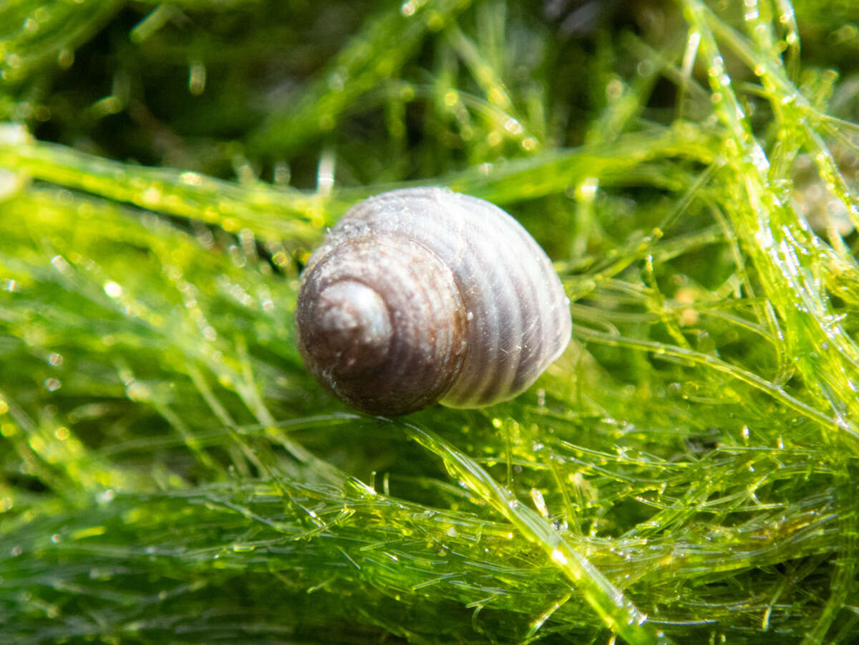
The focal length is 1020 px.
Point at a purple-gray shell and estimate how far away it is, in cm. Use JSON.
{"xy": [429, 304], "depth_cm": 3.7}
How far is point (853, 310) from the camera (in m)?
0.038
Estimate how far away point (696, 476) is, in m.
0.037
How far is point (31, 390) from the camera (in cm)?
4.7
